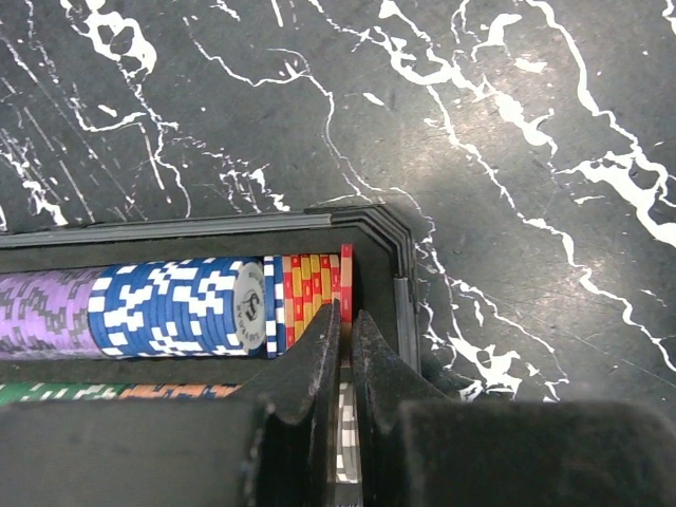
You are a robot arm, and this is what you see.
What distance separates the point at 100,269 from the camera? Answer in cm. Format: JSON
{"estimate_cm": 18.7}
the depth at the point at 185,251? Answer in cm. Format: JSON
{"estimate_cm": 18.4}
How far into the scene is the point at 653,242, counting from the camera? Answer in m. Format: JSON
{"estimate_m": 0.192}
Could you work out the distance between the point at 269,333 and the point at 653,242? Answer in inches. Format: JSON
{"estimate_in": 6.6}
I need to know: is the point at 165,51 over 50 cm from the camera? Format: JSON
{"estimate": false}
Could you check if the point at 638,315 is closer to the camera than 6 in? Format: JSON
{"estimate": false}
